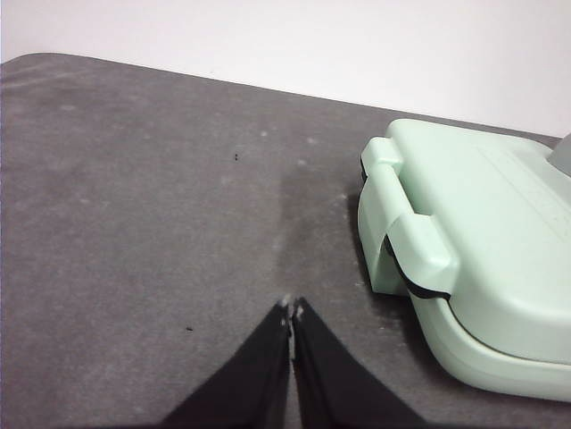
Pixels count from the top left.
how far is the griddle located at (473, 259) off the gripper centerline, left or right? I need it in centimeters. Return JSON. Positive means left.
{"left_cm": -9.5}

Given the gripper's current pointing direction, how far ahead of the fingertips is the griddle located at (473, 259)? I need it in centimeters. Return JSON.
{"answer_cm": 8.8}

